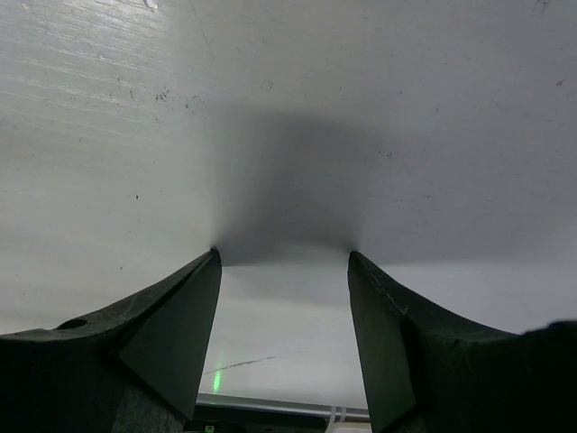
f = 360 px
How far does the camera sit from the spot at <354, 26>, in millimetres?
85 millimetres

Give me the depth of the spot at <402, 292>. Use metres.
0.097 metres

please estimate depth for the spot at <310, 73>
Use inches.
3.7 inches

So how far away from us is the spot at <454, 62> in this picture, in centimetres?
9.1 centimetres

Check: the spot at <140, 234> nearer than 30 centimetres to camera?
yes

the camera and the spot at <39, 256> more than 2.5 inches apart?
yes

